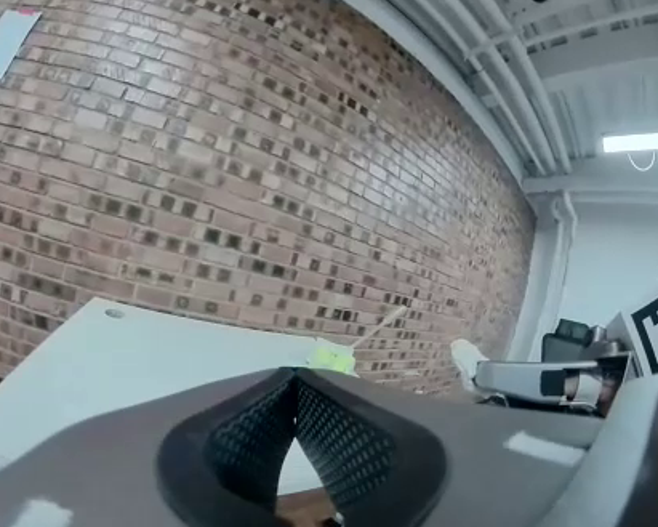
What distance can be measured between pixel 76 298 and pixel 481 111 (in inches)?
107.02

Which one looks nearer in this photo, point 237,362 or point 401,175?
point 237,362

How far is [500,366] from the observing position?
7.13 inches

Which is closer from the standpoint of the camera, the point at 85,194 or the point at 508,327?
the point at 85,194

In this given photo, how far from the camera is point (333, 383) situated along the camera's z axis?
0.100 metres

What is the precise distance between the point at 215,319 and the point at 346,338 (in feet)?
1.952

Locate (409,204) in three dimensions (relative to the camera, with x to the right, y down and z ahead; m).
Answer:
(0.416, -0.299, 1.212)

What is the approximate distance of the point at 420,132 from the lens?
4.008ft

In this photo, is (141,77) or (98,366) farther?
(141,77)

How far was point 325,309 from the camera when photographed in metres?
1.007

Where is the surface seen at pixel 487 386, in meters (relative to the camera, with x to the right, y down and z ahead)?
(0.136, 0.104, 0.181)

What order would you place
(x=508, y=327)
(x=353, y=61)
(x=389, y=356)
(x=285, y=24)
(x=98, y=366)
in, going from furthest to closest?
(x=508, y=327) > (x=389, y=356) > (x=353, y=61) > (x=285, y=24) > (x=98, y=366)

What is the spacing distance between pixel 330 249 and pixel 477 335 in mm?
1760

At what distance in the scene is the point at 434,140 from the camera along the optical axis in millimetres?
1302

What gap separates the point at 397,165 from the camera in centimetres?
113.9

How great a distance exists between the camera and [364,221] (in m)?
1.058

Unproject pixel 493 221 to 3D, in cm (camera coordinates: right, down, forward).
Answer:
(140.0, -32.9, 187.3)

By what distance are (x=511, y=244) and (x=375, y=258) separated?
6.402 feet

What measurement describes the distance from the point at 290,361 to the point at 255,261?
0.355 metres

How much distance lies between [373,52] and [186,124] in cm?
102.9

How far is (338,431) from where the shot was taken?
79 mm

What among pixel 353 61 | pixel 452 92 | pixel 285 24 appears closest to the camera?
pixel 285 24

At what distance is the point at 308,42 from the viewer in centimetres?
79.7
